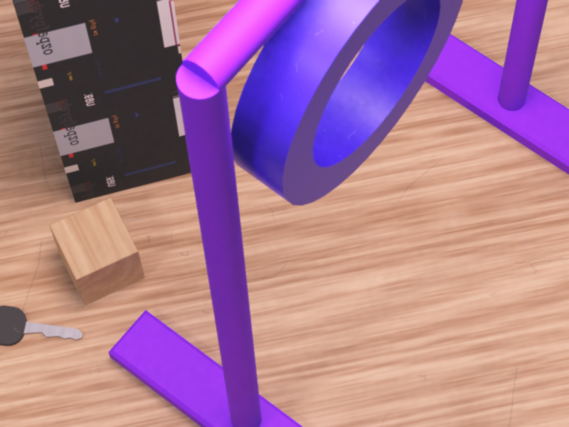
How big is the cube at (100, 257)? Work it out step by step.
True size ~ 4.7 cm
Opposite edges: (79, 211), (116, 290)
Size in pixels = sqrt((116 - 79)**2 + (290 - 211)**2) = 87 px
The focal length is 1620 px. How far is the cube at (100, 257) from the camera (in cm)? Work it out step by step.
Distance = focal length * true size / size in pixels = 1620 * 4.7 / 87 = 87.5 cm
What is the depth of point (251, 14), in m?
0.520
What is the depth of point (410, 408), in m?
0.837
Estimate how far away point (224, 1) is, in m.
0.948
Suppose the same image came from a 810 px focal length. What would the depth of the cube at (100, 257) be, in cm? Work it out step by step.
Distance = focal length * true size / size in pixels = 810 * 4.7 / 87 = 43.8 cm
